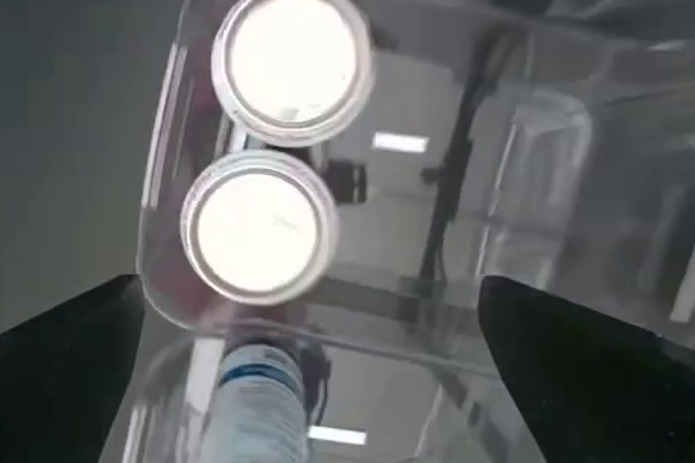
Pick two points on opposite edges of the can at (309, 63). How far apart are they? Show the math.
Physical size ≈ 6.0 cm
Edge pixels: (212, 63), (371, 63)
Size in pixels = 371 - 212 = 159 px
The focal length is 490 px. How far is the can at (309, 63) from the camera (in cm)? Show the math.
Distance from the camera = focal length * physical size / size in pixels = 490 * 6.0 / 159 = 18.5 cm
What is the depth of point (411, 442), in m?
0.337
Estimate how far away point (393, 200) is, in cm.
31.7
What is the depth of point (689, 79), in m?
0.309
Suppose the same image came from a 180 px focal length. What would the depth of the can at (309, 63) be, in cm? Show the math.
Distance from the camera = focal length * physical size / size in pixels = 180 * 6.0 / 159 = 6.8 cm
